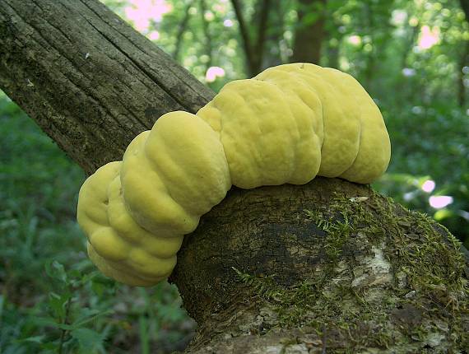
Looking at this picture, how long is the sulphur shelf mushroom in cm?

29.0

